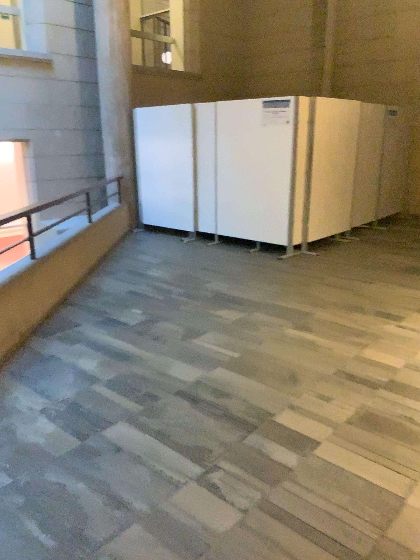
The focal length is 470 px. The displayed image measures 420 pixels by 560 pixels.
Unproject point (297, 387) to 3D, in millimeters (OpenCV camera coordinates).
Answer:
(535, 686, 2832)

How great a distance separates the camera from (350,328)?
3.70 metres

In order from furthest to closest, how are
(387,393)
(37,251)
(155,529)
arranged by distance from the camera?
(37,251), (387,393), (155,529)

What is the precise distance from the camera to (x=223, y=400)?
269 cm

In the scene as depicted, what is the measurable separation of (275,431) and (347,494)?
0.50m

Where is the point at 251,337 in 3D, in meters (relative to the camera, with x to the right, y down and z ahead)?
(0.32, 0.48, 3.56)

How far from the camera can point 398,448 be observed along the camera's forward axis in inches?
90.2

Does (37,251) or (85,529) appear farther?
(37,251)

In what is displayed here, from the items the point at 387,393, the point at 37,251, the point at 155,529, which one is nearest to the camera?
the point at 155,529

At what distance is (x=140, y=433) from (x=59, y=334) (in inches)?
59.6

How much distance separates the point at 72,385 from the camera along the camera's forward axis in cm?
288

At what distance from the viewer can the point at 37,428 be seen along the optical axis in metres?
2.45

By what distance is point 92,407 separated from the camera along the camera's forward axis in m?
2.64

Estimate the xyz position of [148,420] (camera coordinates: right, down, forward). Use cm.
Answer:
(-32, 78, 251)

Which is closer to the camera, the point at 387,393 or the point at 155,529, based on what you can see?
the point at 155,529

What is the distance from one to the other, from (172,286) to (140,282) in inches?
15.0

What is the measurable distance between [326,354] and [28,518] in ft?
6.93

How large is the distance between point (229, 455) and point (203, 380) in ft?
2.39

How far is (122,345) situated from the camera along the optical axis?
3.44 meters

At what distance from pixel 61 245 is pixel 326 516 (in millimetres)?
3482

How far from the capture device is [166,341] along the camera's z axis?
3504 mm

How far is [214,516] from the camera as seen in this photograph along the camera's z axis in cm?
187
